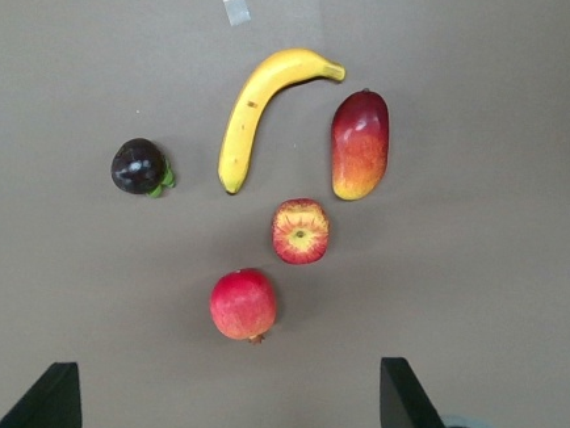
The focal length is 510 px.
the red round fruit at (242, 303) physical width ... 7 cm
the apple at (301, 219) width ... 6 cm
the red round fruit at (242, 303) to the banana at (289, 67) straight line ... 26 cm
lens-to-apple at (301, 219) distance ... 55 cm
